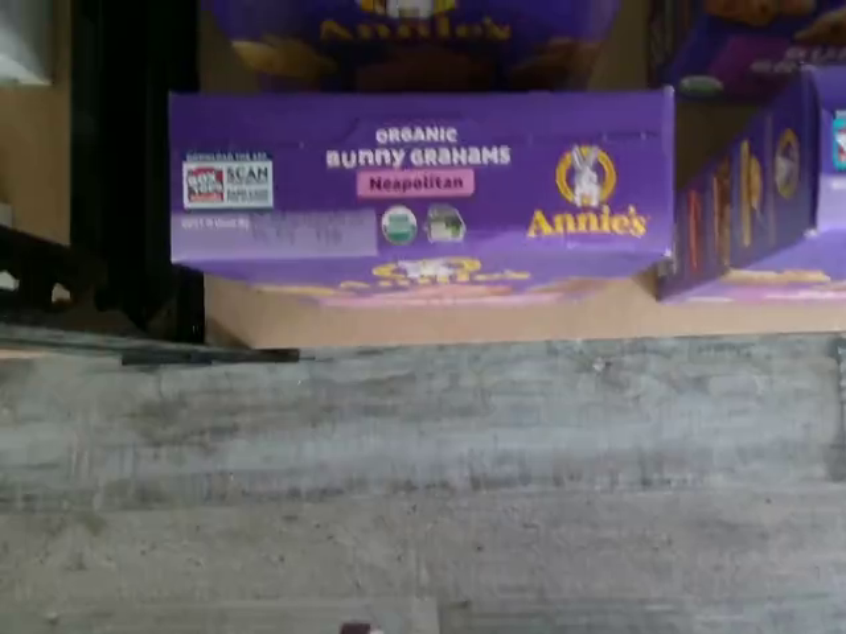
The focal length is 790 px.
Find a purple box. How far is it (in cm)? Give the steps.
Location: (333, 198)
Opposite edges: (172, 201), (672, 195)
Apparent size = √((672 − 172)² + (201 − 195)²) = 500 px
True size ≈ 13.4 cm
Distance from the camera = focal length × true size / apparent size = 790 × 13.4 / 500 = 21.2 cm
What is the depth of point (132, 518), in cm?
49.4
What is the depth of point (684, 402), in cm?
47.3
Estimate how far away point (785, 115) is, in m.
0.231
